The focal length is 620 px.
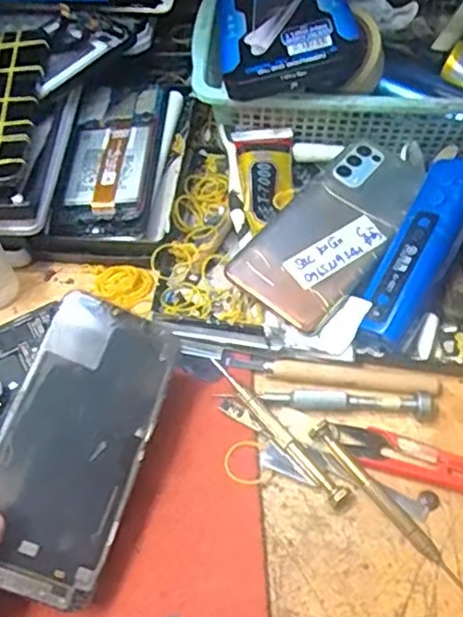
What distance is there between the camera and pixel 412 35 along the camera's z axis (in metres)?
0.526

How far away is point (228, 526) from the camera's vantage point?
34.4 centimetres

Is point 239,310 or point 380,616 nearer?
point 380,616

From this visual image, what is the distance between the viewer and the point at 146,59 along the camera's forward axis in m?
0.534

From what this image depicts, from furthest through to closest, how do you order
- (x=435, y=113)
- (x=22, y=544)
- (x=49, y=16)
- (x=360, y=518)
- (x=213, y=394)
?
1. (x=49, y=16)
2. (x=435, y=113)
3. (x=213, y=394)
4. (x=360, y=518)
5. (x=22, y=544)

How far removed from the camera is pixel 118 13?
19.02 inches

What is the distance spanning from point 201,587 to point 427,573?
11.9 cm

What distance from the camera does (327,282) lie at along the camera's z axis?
40.0 centimetres

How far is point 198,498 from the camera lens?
13.87 inches

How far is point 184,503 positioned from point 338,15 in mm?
341

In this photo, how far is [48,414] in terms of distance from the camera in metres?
0.326

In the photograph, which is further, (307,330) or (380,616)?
(307,330)

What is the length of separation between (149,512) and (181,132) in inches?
11.42

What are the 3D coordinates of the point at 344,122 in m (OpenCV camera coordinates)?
(0.084, -0.138, 0.468)

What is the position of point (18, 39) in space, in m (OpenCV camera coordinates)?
(-0.158, -0.200, 0.454)

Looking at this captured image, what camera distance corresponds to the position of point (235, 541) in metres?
0.338

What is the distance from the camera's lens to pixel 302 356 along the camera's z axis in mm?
397

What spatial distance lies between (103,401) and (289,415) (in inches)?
4.49

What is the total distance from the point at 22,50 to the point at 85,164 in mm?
92

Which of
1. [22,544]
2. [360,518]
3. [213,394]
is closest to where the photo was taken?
[22,544]

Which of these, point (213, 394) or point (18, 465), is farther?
point (213, 394)

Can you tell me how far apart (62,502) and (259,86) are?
0.958 ft

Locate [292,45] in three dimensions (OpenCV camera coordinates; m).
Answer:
(0.042, -0.181, 0.431)
